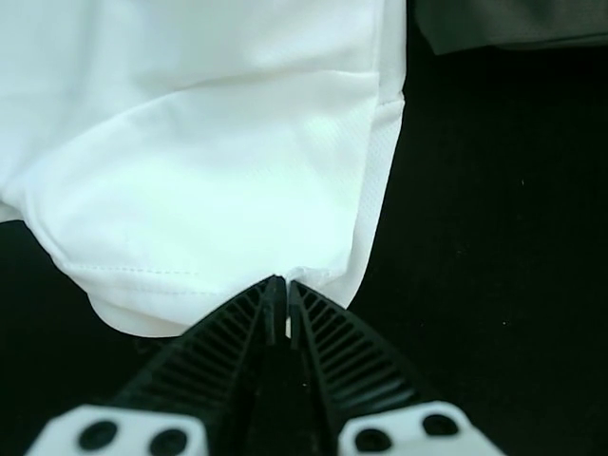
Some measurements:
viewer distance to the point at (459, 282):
18.4 centimeters.
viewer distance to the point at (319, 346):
10.2 centimeters.
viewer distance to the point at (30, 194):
15.0 centimeters.
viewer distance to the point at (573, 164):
16.8 centimeters.
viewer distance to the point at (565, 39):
12.2 centimeters.
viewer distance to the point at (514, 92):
15.9 centimeters.
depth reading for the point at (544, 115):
16.2 centimeters.
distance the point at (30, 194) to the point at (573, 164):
20.1 centimeters.
